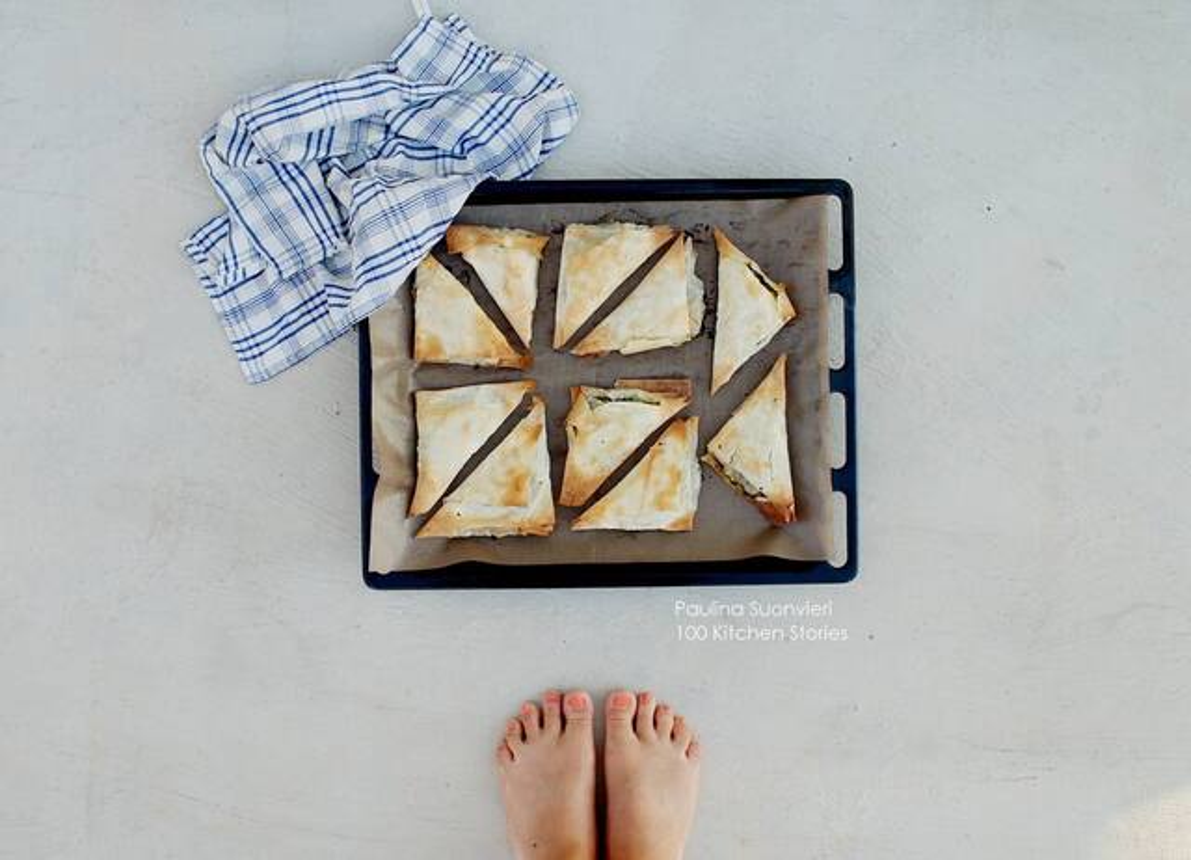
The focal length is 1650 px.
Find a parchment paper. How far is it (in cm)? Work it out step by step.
Location: (555, 373)
Edges: (376, 470), (827, 332)
Size in pixels = sqrt((827 - 376)**2 + (470 - 332)**2) = 472 px
Real size ~ 43.8 cm
Depth = focal length * real size / size in pixels = 1650 * 43.8 / 472 = 153.1 cm
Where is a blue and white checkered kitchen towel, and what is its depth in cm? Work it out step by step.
Location: (361, 183)
Edges: (213, 302), (521, 56)
Size in pixels = sqrt((521 - 213)**2 + (302 - 56)**2) = 394 px
Real size ~ 37.2 cm
Depth = focal length * real size / size in pixels = 1650 * 37.2 / 394 = 155.8 cm
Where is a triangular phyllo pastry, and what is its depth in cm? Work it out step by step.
Location: (758, 449)
Edges: (771, 522), (775, 362)
Size in pixels = sqrt((775 - 771)**2 + (522 - 362)**2) = 160 px
Real size ~ 14.7 cm
Depth = focal length * real size / size in pixels = 1650 * 14.7 / 160 = 151.6 cm
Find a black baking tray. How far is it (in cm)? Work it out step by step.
Location: (648, 570)
Edges: (503, 585), (834, 179)
Size in pixels = sqrt((834 - 503)**2 + (585 - 179)**2) = 524 px
Real size ~ 49.0 cm
Depth = focal length * real size / size in pixels = 1650 * 49.0 / 524 = 154.3 cm
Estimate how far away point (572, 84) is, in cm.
159.9
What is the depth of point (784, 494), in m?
1.513
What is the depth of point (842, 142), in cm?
159.7
